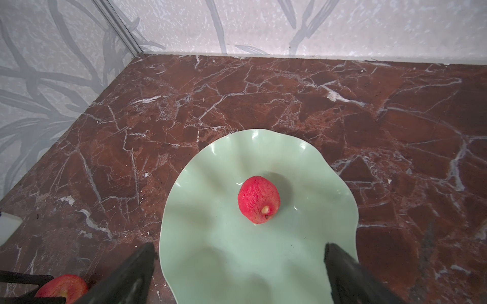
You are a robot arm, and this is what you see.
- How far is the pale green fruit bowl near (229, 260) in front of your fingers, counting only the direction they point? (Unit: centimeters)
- approx. 8.4 centimeters
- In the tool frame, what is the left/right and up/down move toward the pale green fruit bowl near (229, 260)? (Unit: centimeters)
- 0.9 centimeters left and 13.9 centimeters down
